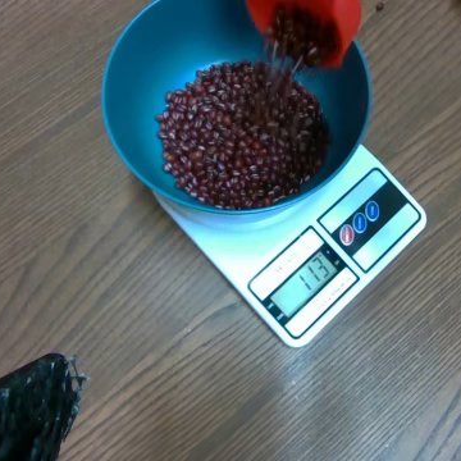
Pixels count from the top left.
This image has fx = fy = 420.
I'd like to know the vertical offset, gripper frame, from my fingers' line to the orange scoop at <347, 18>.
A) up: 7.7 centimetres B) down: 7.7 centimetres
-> A)
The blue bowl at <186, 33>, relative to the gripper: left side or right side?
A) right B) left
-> B)
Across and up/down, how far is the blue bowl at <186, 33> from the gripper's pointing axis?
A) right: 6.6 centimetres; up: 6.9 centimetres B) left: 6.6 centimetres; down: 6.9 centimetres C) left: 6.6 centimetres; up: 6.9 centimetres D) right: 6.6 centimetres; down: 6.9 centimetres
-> C)
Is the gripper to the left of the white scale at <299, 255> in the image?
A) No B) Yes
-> B)
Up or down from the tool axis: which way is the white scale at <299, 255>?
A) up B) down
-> B)
